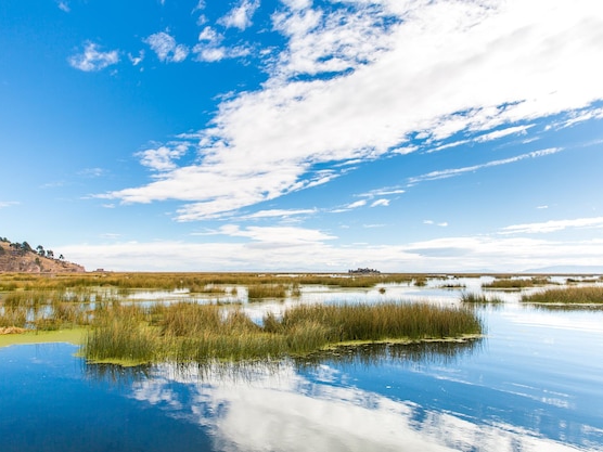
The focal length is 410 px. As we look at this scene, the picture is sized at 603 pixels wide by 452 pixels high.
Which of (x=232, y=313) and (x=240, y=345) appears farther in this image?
(x=232, y=313)

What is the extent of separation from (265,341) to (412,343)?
5398 mm

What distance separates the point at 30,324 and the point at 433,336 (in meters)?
16.1

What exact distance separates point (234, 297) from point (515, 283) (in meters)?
39.3

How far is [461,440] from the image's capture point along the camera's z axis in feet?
21.1

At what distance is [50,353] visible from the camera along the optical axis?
492 inches

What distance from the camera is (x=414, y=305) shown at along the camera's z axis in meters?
17.2

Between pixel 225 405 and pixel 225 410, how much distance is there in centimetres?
25

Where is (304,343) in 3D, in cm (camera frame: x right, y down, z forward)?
(9, 370, 1282)

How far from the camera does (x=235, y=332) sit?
41.9 feet

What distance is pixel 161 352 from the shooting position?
1182 centimetres

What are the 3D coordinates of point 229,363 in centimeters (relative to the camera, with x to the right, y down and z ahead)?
(-195, 376, 1117)

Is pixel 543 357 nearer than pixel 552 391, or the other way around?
pixel 552 391

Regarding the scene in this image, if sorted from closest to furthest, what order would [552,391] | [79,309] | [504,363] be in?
[552,391]
[504,363]
[79,309]

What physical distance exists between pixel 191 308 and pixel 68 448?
10.8m

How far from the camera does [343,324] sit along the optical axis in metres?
14.8

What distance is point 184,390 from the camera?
889 cm

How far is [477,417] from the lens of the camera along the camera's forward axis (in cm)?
739

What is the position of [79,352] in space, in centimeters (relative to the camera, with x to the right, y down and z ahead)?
(-660, 380, 1239)

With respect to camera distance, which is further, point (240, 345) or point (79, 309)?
point (79, 309)

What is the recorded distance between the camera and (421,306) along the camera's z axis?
17.5 metres

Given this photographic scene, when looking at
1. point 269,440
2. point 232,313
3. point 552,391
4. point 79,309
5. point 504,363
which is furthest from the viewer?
point 79,309

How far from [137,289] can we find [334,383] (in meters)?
35.5
